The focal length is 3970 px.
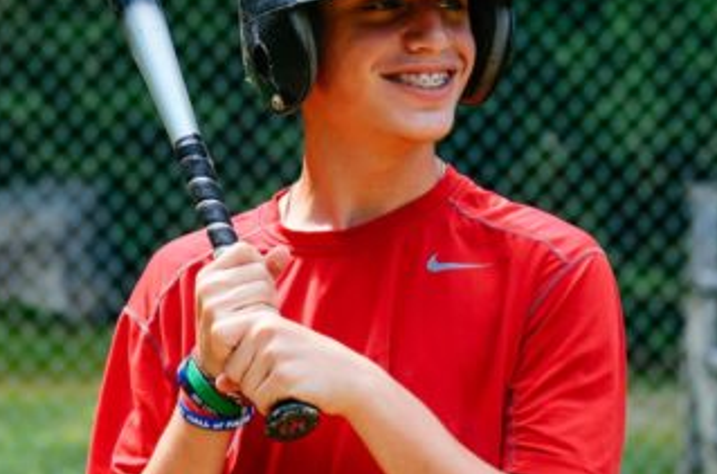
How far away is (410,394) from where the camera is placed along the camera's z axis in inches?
168

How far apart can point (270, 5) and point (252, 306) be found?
1.97ft

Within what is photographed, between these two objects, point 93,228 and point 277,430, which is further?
point 93,228

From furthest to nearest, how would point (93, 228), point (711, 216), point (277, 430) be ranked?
point (93, 228) > point (711, 216) > point (277, 430)

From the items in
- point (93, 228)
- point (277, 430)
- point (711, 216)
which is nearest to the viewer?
point (277, 430)

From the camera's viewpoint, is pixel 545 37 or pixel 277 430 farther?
pixel 545 37

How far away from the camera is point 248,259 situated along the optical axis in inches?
170

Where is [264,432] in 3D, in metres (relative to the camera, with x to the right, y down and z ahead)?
(-0.11, 0.22, 4.57)

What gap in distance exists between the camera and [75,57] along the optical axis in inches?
716

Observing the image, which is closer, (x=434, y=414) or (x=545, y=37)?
(x=434, y=414)

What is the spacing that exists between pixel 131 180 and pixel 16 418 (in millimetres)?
1163

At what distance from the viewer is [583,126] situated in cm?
1800

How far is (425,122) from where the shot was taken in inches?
184

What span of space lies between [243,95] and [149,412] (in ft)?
39.8

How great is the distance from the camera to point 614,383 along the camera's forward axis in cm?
464

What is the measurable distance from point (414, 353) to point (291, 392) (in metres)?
0.41

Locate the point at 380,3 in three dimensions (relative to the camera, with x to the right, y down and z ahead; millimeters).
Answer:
(27, -279, 4739)

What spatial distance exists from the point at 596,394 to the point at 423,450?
0.41 meters

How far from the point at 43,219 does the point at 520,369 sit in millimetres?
15147

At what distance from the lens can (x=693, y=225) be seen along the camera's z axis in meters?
16.1

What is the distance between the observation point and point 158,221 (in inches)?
698

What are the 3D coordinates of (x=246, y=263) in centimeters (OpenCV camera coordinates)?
(-12, 3, 431)

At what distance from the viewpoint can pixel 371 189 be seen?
15.8 feet
